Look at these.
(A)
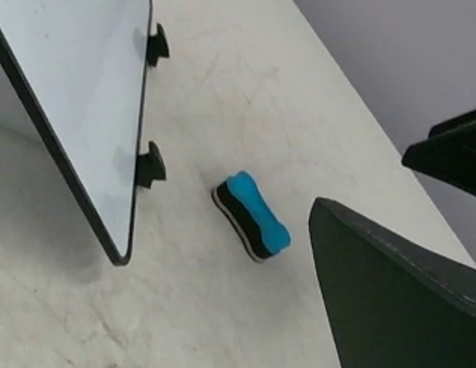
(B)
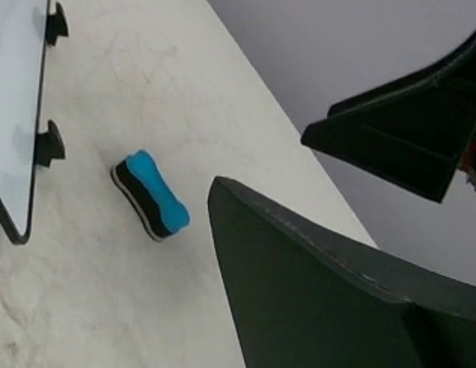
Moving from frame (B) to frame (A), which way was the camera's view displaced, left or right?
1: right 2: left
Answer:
2: left
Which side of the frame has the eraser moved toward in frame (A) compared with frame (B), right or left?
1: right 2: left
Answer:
1: right
